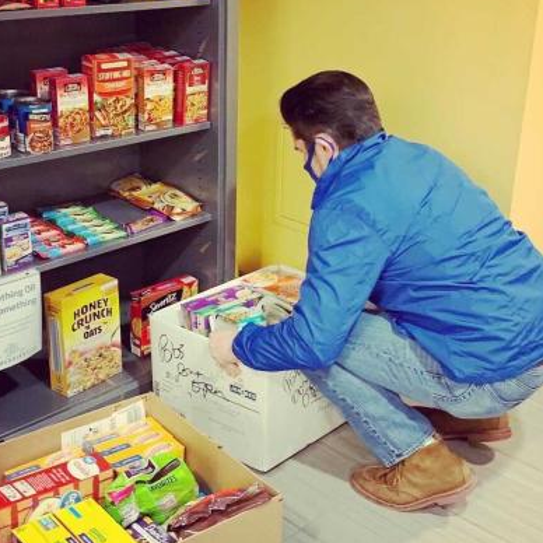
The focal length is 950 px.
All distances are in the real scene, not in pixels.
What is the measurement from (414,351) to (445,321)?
13cm

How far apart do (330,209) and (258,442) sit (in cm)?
71

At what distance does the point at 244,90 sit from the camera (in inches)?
127

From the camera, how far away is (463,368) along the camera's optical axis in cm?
211

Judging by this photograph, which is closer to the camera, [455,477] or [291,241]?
[455,477]

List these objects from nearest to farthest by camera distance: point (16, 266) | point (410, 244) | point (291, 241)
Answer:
point (410, 244), point (16, 266), point (291, 241)

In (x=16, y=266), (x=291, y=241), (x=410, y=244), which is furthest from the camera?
(x=291, y=241)

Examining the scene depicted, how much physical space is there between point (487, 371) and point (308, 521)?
1.88 feet

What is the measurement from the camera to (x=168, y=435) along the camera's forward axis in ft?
7.12

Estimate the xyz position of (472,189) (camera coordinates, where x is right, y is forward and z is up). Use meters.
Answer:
(0.45, 2.13, 0.18)

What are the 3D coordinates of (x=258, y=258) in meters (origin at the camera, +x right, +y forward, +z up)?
(-0.05, 3.41, 0.05)

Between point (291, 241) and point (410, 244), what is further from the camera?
point (291, 241)

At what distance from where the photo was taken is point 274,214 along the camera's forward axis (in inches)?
127

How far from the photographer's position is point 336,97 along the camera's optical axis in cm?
203

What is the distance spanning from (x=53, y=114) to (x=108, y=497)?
1.03 m

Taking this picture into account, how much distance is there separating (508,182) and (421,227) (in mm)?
645

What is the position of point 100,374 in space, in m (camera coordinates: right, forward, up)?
(-0.50, 2.77, -0.30)

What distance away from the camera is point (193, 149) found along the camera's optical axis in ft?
9.40

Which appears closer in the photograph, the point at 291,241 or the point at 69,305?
the point at 69,305

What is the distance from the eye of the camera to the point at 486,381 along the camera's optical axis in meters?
2.14

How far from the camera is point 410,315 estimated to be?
7.14ft

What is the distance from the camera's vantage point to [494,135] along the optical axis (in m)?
2.56

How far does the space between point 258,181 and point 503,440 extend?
122 centimetres
